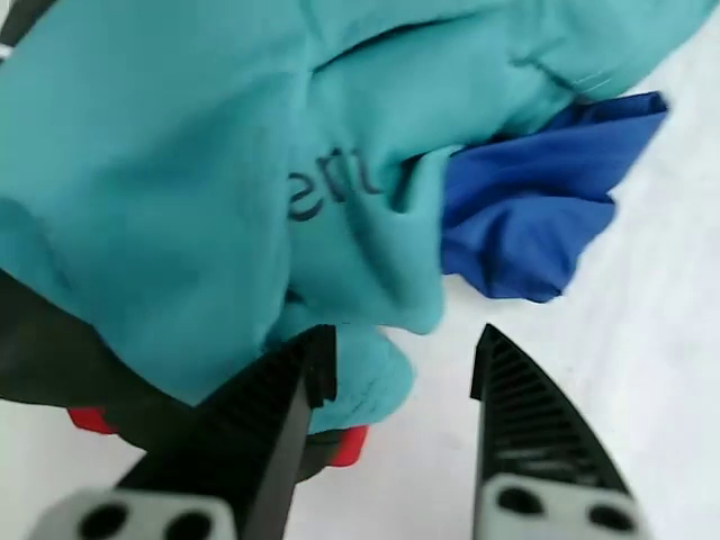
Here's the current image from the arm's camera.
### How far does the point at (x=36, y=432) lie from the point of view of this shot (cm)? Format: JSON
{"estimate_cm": 27.3}

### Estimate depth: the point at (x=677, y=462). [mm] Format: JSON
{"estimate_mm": 197}

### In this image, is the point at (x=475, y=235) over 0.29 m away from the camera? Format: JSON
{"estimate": false}

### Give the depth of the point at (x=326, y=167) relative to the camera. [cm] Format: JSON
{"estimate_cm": 15.7}

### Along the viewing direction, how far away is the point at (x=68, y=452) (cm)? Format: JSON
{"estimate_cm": 26.8}

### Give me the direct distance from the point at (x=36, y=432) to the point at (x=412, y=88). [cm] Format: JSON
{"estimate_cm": 26.4}

